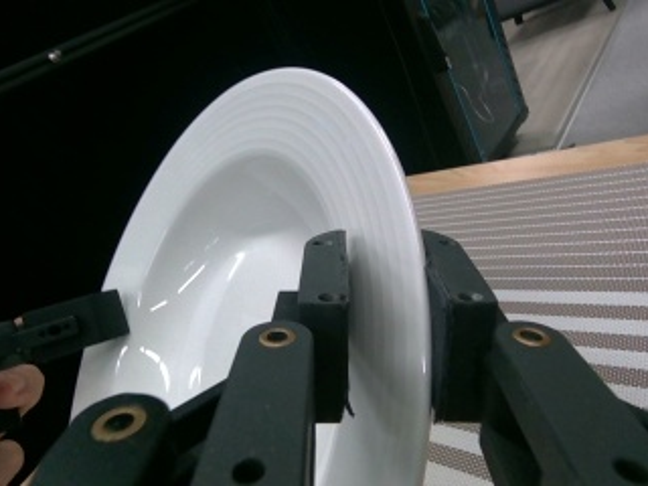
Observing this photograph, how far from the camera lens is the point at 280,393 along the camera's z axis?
0.058 meters

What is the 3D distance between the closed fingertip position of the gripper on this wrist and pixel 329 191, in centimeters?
2.7

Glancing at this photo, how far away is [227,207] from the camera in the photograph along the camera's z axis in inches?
7.91

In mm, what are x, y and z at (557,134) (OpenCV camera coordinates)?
(942, -437, 1727)

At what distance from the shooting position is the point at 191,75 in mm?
1235

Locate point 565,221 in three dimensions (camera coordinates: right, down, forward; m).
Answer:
(0.194, -0.017, 0.343)

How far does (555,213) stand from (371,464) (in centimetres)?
33.5

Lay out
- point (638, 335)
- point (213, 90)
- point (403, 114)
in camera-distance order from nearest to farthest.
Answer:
point (638, 335), point (213, 90), point (403, 114)

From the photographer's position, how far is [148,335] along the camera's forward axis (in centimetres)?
21.8

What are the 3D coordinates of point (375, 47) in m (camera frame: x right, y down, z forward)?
(0.164, -0.622, 1.391)

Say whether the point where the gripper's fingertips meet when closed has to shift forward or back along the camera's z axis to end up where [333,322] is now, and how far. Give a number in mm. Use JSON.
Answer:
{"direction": "back", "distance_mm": 37}

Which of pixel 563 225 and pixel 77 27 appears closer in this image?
pixel 563 225

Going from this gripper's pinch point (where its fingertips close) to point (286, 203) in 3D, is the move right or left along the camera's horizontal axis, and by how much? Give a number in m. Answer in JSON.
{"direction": "left", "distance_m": 0.029}

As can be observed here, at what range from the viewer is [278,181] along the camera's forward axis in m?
0.173

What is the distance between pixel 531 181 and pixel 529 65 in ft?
8.209

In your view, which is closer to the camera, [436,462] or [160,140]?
[436,462]

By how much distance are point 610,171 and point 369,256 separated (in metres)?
0.363

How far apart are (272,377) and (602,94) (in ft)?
7.225

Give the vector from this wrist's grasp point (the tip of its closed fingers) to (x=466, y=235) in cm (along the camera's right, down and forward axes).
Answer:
(11.7, -1.3, 28.5)

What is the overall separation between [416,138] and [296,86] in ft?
4.653

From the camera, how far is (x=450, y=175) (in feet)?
1.663

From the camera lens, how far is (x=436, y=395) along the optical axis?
0.255ft

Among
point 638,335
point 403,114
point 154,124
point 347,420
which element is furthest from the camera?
point 403,114

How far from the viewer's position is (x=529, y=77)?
234.6cm

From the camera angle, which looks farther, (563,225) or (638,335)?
(563,225)

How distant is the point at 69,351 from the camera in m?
0.199

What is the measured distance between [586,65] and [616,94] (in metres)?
0.465
